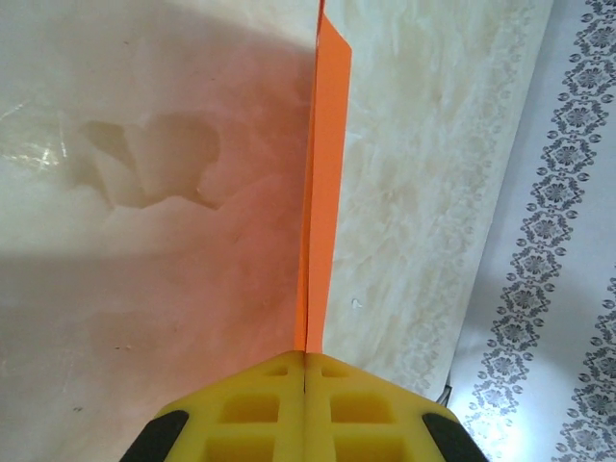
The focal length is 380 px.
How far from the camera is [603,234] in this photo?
55.9 centimetres

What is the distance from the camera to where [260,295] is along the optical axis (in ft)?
0.501

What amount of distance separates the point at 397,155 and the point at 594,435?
24.13 inches

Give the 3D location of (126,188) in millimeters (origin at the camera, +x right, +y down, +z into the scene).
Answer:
(-45, -12, 96)

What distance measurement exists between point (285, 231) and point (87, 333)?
0.265ft

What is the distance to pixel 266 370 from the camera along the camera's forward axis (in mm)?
81

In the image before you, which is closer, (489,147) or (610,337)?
(489,147)

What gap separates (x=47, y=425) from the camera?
95 mm

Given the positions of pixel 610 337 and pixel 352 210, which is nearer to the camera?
pixel 352 210

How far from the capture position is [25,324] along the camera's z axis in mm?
85

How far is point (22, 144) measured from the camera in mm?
76

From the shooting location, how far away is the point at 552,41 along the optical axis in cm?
59.9

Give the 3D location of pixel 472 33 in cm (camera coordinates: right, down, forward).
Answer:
(13.0, -15.3, 28.5)

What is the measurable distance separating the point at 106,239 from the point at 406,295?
0.264 m

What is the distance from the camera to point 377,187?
0.711 feet

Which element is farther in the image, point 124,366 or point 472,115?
point 472,115

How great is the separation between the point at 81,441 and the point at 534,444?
2.366ft

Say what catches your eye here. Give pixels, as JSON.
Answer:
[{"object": "paper", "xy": [325, 192]}]
